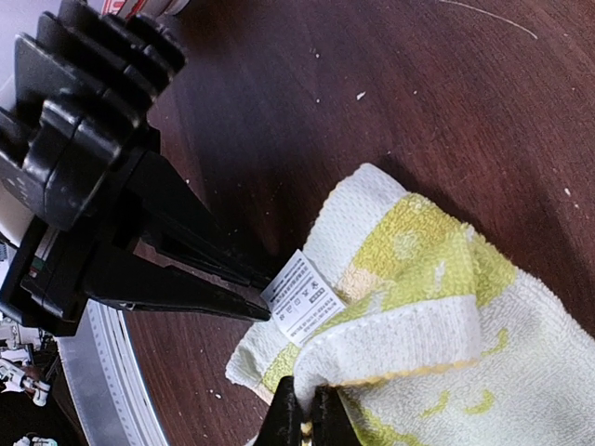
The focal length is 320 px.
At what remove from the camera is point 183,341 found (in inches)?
7.92

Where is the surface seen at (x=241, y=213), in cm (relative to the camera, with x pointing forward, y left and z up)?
(16.5, 3.2, 0.4)

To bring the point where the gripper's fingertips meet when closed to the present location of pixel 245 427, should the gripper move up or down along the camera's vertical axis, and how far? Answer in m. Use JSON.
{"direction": "down", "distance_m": 0.073}

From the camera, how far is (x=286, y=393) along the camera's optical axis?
0.258ft

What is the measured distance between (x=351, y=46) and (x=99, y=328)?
0.395m

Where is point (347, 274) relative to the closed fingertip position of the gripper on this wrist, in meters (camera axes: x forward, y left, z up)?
(0.022, -0.015, 0.035)

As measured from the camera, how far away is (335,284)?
0.118 m

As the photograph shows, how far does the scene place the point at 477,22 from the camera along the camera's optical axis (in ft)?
0.304

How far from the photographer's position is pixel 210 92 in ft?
0.613

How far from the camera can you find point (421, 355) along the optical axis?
0.250ft

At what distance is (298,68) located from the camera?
0.473 ft

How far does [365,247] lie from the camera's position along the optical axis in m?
0.108

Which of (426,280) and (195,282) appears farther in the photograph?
(195,282)

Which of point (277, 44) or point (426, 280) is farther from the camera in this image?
point (277, 44)

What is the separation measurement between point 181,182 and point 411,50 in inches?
4.18

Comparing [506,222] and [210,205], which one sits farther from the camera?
[210,205]

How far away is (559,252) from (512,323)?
0.028 m

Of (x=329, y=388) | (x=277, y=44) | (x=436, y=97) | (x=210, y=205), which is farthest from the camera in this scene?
(x=210, y=205)

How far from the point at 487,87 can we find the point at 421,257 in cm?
6.7

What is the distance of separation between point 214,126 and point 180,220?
9.1cm

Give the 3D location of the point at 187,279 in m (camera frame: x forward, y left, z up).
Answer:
(0.110, 0.042, -0.021)

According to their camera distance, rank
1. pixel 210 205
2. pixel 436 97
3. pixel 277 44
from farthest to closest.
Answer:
pixel 210 205
pixel 277 44
pixel 436 97

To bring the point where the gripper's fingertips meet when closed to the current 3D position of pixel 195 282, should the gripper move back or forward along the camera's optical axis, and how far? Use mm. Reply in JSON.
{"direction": "forward", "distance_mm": 20}

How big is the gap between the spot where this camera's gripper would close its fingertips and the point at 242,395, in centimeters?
9.6

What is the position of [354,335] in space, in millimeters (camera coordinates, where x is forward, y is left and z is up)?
(73, -13, -28)

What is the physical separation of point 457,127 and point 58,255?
146 millimetres

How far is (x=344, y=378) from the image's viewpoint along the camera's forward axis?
0.075m
